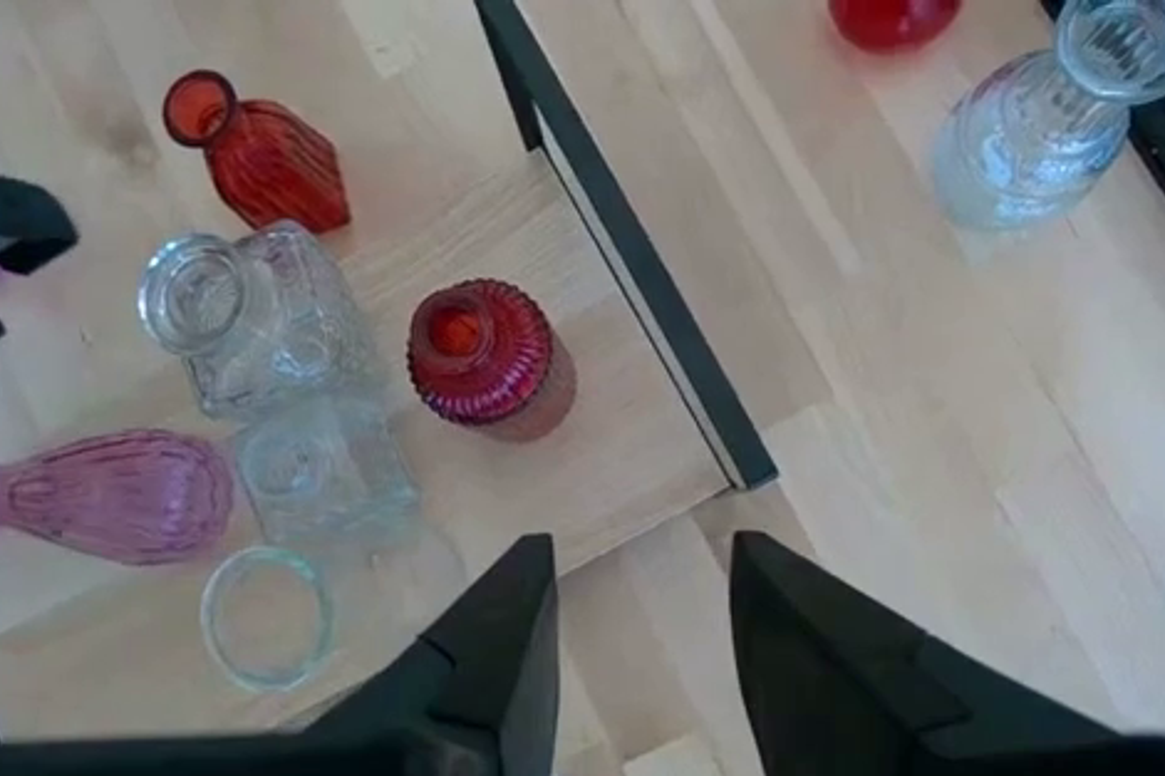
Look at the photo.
For my lab report, what is the width of the red vase @ (268, 152), in m? Digits only. 0.06
Checking: how far is the pink bottle vase @ (120, 494) from my camera right now, in m? Digits only. 0.35
The red vase @ (268, 152): how long, in m? Digits only. 0.11
